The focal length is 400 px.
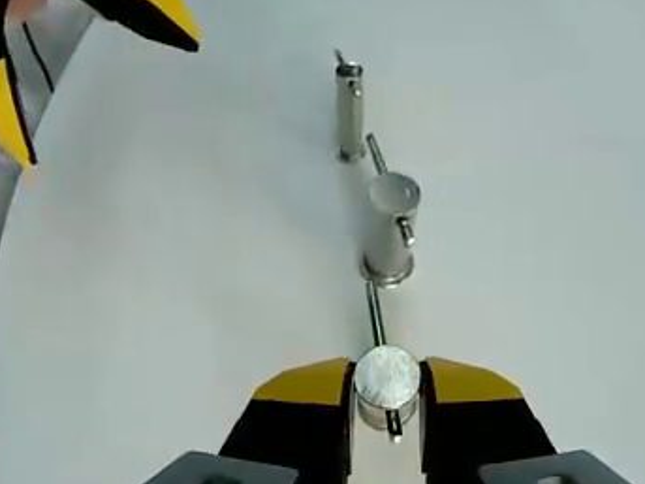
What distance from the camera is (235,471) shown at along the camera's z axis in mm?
63

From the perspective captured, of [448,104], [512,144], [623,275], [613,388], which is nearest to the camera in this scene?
[613,388]

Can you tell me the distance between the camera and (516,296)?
0.608ft

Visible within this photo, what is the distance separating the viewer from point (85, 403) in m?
0.17

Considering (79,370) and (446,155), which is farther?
(446,155)

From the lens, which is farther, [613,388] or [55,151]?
[55,151]

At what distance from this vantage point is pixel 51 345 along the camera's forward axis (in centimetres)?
18.9

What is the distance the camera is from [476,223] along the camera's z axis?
208 mm

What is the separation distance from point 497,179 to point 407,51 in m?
0.14

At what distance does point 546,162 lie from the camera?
22.3 cm

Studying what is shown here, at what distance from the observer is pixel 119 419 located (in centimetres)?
17.0

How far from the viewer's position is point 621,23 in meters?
0.31

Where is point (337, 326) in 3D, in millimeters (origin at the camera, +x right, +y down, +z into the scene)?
(7, 41, 188)

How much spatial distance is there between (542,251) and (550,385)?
0.07 metres

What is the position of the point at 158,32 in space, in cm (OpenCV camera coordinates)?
(-8.0, -9.4, 15.8)

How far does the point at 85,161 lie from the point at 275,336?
0.19 m

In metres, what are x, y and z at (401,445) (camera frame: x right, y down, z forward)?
(0.032, 0.091, 0.159)

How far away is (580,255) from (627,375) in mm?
75

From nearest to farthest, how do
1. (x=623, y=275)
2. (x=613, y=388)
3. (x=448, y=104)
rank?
(x=613, y=388) < (x=623, y=275) < (x=448, y=104)

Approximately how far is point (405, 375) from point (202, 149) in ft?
0.65

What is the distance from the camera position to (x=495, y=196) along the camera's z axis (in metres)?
0.21

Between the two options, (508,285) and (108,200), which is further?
(108,200)

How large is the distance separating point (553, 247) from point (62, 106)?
39.6cm
